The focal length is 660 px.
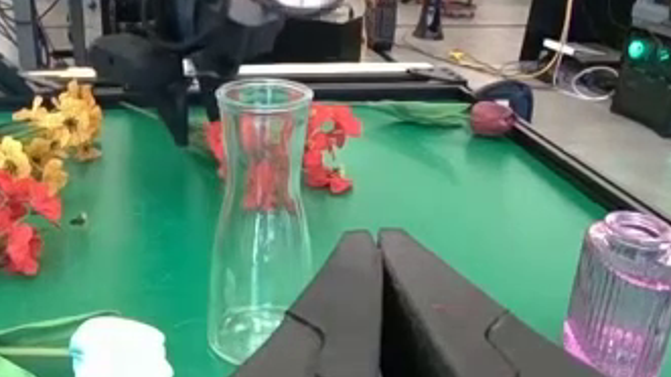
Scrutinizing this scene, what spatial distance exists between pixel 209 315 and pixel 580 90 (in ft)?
12.32

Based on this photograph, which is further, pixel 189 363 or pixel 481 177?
pixel 481 177

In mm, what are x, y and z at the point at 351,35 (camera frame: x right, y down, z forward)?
(60, -613, 2601)

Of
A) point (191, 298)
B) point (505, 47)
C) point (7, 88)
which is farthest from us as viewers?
point (505, 47)

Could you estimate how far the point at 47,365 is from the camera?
1.068 feet

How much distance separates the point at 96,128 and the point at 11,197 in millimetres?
148

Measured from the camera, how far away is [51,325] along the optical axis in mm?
331

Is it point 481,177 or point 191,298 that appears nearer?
point 191,298

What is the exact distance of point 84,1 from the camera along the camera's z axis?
197.7 cm

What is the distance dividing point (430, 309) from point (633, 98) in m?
3.67

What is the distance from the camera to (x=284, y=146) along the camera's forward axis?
0.30 meters

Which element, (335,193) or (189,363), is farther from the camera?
(335,193)

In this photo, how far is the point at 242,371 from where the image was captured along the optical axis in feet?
0.21

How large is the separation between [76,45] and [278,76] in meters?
1.48

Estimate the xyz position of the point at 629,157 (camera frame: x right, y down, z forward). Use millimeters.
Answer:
(1291, -142, 2948)

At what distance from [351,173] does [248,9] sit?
169 millimetres

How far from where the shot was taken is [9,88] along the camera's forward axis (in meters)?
0.67

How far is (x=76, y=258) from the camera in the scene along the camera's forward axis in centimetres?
42.8

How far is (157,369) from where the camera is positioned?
31.8 cm

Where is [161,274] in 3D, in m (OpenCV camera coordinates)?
(-0.113, 0.055, 0.418)

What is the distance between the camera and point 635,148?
302.8cm

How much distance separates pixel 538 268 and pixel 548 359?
0.42 metres

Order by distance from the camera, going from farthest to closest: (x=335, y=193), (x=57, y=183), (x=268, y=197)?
1. (x=335, y=193)
2. (x=57, y=183)
3. (x=268, y=197)
